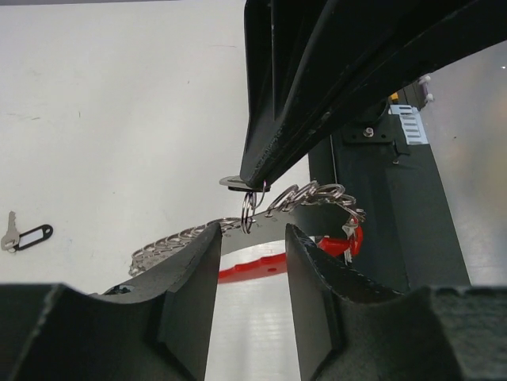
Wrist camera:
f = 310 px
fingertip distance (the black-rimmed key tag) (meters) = 0.36
